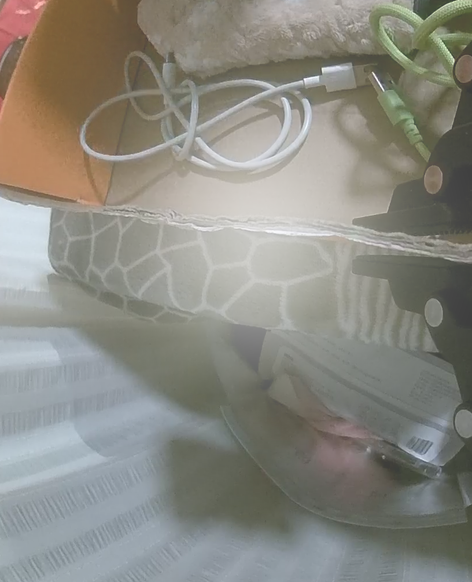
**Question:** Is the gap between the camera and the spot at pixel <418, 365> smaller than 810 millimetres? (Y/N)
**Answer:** Y

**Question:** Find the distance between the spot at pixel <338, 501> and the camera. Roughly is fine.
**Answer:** about 318 millimetres

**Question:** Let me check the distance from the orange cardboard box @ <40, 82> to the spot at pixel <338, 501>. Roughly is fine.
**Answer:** about 440 millimetres

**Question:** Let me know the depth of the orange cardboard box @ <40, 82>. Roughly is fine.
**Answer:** about 164 millimetres

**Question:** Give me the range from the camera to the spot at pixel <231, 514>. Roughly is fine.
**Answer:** about 273 millimetres

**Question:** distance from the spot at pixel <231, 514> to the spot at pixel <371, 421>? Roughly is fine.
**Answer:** about 231 millimetres

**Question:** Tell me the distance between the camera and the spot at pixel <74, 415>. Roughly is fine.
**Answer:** about 270 millimetres

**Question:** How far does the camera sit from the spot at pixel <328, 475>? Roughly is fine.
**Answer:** about 370 millimetres

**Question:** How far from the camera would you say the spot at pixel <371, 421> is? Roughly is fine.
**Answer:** about 417 millimetres

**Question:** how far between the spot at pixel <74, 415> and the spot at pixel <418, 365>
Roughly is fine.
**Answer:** about 373 millimetres

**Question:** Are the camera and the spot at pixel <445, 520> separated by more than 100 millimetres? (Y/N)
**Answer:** Y

